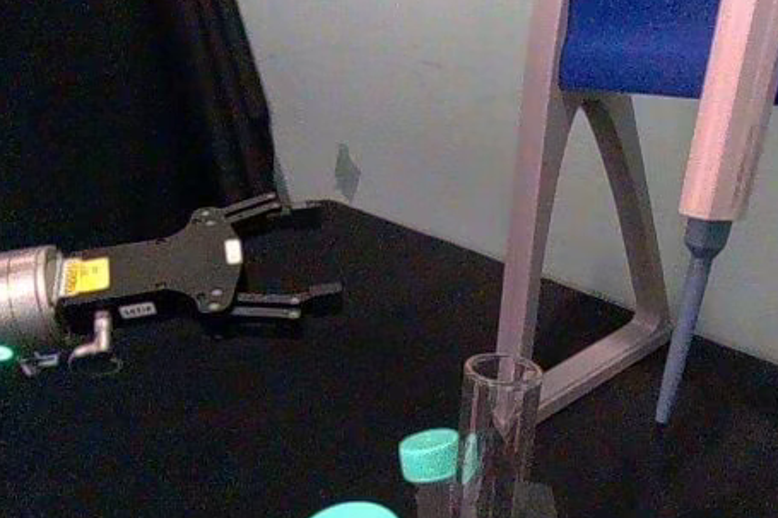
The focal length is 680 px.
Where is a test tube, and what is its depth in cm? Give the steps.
Location: (479, 486)
Edge pixels: (451, 493), (526, 500)
Size in the image = sqrt((526 - 451)**2 + (500 - 493)**2) = 75 px
Actual size ~ 1.6 cm
Depth = focal length * actual size / size in the image = 680 * 1.6 / 75 = 14.5 cm
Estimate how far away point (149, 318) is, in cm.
37.6
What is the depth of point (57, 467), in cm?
44.9
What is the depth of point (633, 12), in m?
0.317
